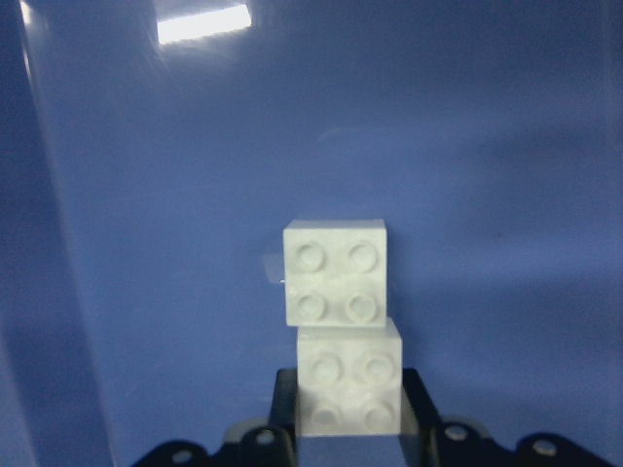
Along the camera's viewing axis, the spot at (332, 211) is 158 millimetres out.
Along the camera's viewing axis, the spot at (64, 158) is 166 millimetres out.
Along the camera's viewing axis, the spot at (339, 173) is 156 millimetres out.
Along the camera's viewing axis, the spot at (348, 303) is 141 millimetres out.
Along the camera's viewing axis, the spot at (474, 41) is 144 millimetres out.
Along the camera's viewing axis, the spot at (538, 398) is 162 millimetres out.
